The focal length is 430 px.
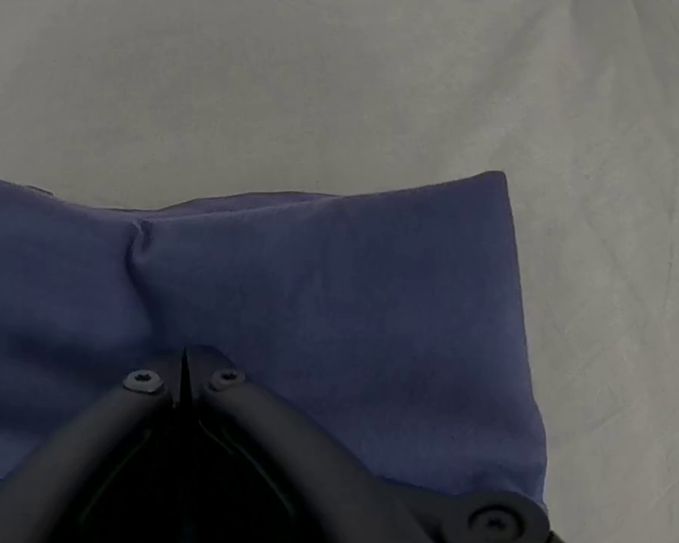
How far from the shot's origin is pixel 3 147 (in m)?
0.169

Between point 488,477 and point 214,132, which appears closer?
point 488,477

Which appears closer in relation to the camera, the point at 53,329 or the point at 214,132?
the point at 53,329

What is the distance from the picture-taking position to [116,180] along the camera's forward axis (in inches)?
6.75

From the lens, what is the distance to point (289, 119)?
20.7cm

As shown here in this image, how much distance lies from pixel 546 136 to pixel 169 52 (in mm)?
232

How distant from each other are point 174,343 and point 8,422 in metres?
0.059

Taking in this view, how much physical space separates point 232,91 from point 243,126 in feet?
0.102

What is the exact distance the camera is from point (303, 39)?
0.817ft

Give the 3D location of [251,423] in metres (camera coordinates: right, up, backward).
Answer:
(-0.015, -0.029, -0.078)

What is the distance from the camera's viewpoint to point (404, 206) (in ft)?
0.473

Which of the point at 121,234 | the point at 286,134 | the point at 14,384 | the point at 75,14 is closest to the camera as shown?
the point at 14,384

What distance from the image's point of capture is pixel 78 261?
123mm

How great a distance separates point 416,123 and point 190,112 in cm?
11.8

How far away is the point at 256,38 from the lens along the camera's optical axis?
0.806ft

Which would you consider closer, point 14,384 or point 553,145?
point 14,384

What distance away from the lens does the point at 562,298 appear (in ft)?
0.566

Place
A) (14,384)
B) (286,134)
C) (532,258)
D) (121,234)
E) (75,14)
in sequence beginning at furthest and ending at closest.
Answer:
(75,14) > (286,134) > (532,258) > (121,234) > (14,384)

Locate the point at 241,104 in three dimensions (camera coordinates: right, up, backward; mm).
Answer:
(-48, 86, -209)

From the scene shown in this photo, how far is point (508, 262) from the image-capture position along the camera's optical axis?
0.146 m

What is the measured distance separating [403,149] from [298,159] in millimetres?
52

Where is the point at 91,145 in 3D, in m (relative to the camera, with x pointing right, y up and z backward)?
(-0.120, 0.060, -0.180)
